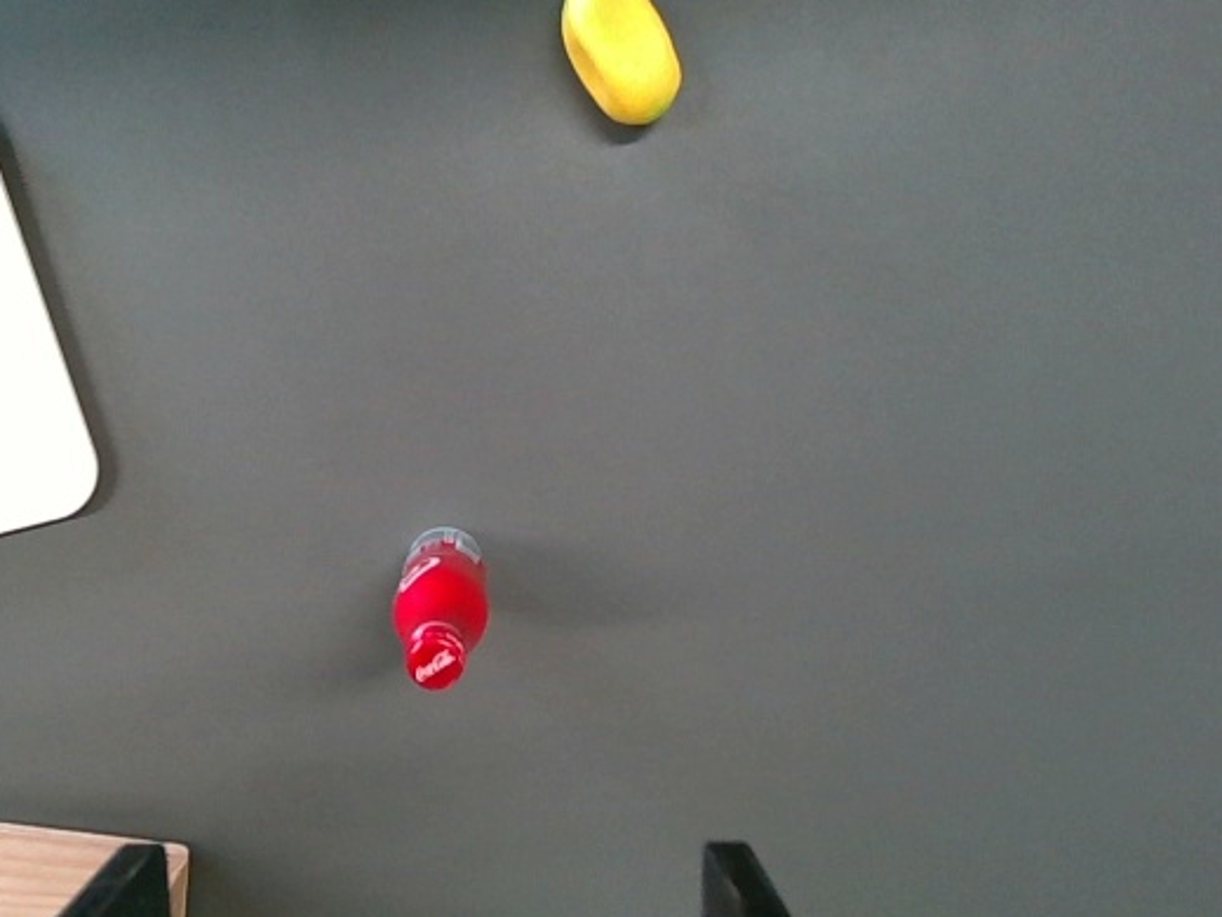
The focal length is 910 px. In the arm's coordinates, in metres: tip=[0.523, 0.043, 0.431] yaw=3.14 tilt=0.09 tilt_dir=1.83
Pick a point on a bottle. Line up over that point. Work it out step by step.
Bottle: at (442, 581)
Going straight down, the gripper lands at: (453, 486)
Error right in the image ≈ -0.005 m
Error up in the image ≈ -0.038 m
Image right, in the arm's axes = (cos(yaw), sin(yaw)) = (cos(3.14), sin(3.14)) = (-1.000, 0.002)
Image up, in the arm's axes = (-sin(yaw), cos(yaw)) = (-0.002, -1.000)
Move = error right × image right + error up × image up = -0.005 × (-1.000, 0.002) + (-0.038) × (-0.002, -1.000) = (0.005, 0.038) m
Target = tip + move = (0.523, 0.043) + (0.005, 0.038) = (0.528, 0.081) m
Distance to move = √(0.005² + 0.038²) = 0.038 m
Lined up before moving (within 0.02 m)? 0.038 ≥ 0.02, so no
